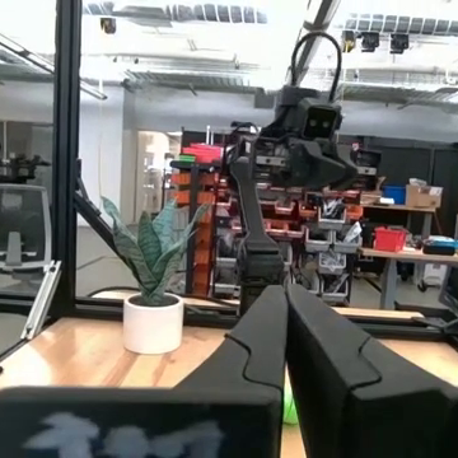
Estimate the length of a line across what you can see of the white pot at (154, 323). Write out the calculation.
True size ≈ 9.2 cm
Edges: (124, 323), (182, 323)
Size in pixels = 182 − 124 = 58 px
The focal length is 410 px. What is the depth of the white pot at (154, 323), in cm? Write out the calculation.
Distance = focal length × true size ÷ size in pixels = 410 × 9.2 ÷ 58 = 65.0 cm
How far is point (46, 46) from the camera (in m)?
4.483
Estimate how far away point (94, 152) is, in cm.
480.1
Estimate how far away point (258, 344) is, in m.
0.070
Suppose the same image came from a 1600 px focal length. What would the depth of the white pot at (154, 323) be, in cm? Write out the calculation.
Distance = focal length × true size ÷ size in pixels = 1600 × 9.2 ÷ 58 = 253.8 cm
